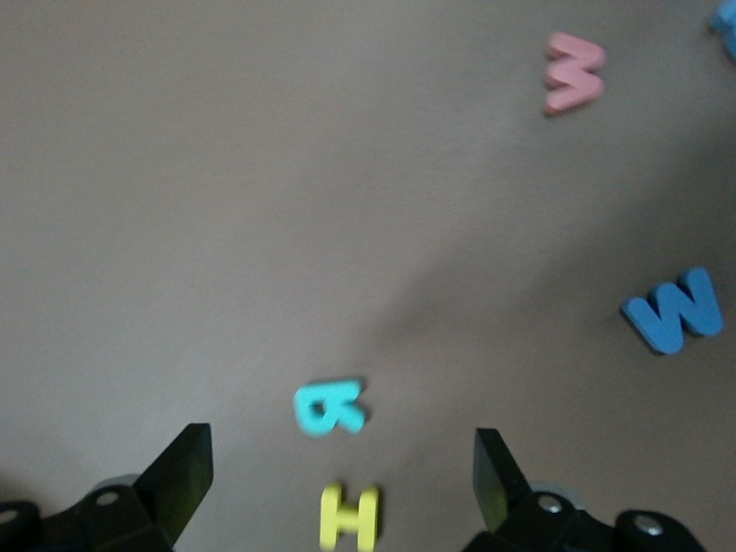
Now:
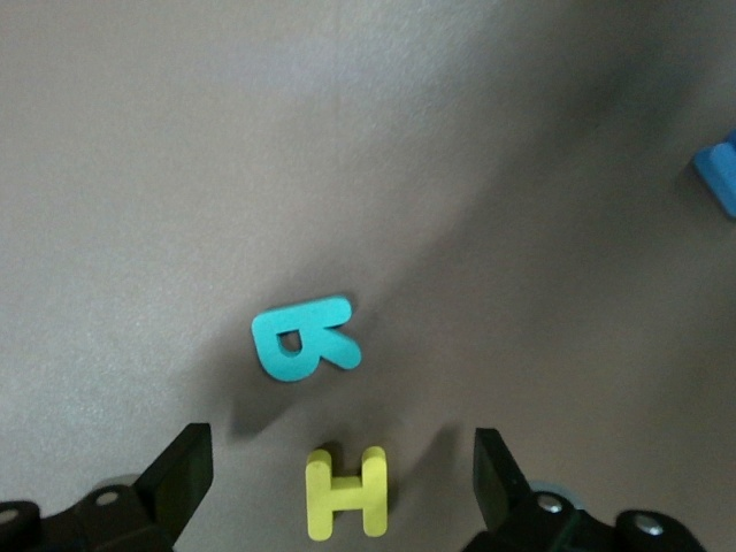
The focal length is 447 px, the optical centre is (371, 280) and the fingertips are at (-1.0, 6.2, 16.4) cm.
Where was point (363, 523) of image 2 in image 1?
[357, 544]
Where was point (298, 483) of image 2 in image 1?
[315, 508]
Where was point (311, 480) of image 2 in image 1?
[324, 506]
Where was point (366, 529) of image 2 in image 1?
[359, 547]
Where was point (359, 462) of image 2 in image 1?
[359, 499]
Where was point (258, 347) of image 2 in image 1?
[296, 411]
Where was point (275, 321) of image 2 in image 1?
[309, 393]
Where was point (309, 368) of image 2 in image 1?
[328, 427]
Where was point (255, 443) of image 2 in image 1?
[286, 479]
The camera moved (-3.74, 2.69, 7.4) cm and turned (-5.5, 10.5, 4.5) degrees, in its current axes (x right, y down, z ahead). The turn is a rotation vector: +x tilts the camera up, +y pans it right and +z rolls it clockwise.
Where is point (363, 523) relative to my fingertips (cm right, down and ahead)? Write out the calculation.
Same point in image 1: (357, 544)
Lens distortion: small
Corrected for the turn = (357, 544) rotated by (5.5, -10.5, -4.5) degrees = (295, 497)
Shift in x = 295 - 363 = -68 px
Pixels from centre = 295 - 371 = -76 px
Depth = (focal length · move right - pixels from centre · move ahead) / shift = (447 · (-3.74) - (-76) · 7.4) / (-68) = (-1671.78 - (-562.4)) / (-68) = -1109.38 / (-68) = 16.3 cm
Right of the camera = (x - centre x) · depth / focal length = (363 - 371) · 16.3 / 447 = -0.3 cm
Down from the camera = (y - centre y) · depth / focal length = (523 - 280) · 16.3 / 447 = 8.9 cm
Offset = (right, down, depth) - fingertips = (-0.3, 8.9, 16.3) - (-1.0, 6.2, 16.4) = (0.7, 2.7, -0.1) cm
Between the fingers? no
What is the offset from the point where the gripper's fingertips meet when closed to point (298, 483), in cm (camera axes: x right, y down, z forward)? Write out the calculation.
Same point in image 1: (315, 508)
Lens distortion: small
Corrected for the turn = (315, 508) rotated by (5.5, -10.5, -4.5) degrees = (250, 470)
Shift in x = 250 - 298 = -48 px
Pixels from centre = 250 - 371 = -121 px
Depth = (focal length · move right - pixels from centre · move ahead) / shift = (447 · (-3.74) - (-121) · 7.4) / (-48) = (-1671.78 - (-895.4)) / (-48) = -776.38 / (-48) = 16.2 cm
Right of the camera = (x - centre x) · depth / focal length = (298 - 371) · 16.2 / 447 = -2.6 cm
Down from the camera = (y - centre y) · depth / focal length = (483 - 280) · 16.2 / 447 = 7.4 cm
Offset = (right, down, depth) - fingertips = (-2.6, 7.4, 16.2) - (-1.0, 6.2, 16.4) = (-1.6, 1.2, -0.2) cm
Between the fingers? maybe
